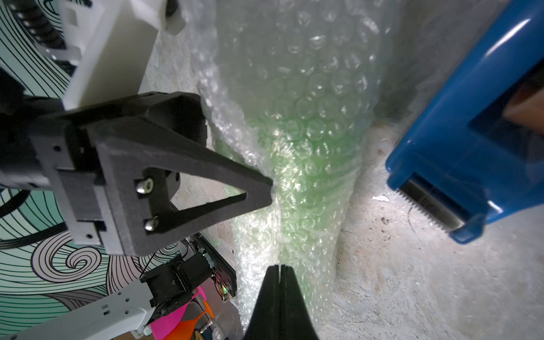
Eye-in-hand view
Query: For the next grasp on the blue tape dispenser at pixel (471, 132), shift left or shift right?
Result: Right
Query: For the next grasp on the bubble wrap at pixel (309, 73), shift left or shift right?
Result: Right
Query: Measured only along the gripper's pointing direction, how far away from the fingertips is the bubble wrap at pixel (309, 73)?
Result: 26 mm
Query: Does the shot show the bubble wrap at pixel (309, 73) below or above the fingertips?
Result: Above
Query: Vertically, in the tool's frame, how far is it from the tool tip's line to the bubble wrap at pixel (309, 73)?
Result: 85 mm up
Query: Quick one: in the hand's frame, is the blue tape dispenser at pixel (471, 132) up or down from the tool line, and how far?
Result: 67 mm up
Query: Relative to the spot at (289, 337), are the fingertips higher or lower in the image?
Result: Higher
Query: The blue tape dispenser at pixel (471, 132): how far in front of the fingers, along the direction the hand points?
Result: 8 mm
